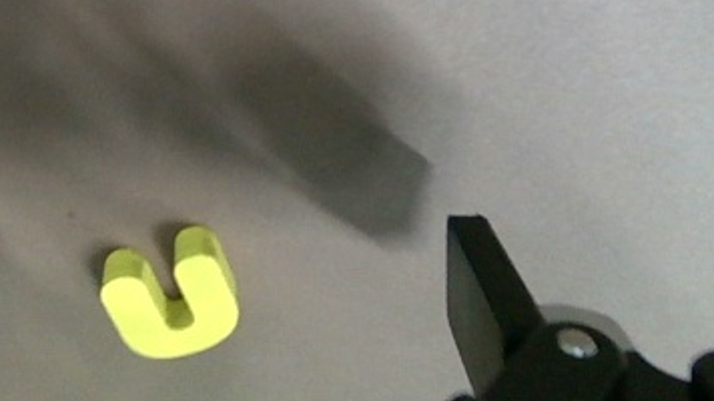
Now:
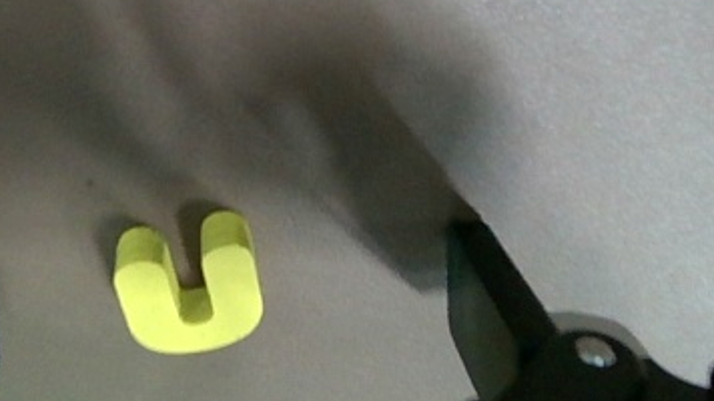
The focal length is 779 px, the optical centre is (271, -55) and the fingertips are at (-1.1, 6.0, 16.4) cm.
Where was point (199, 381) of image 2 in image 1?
[186, 382]
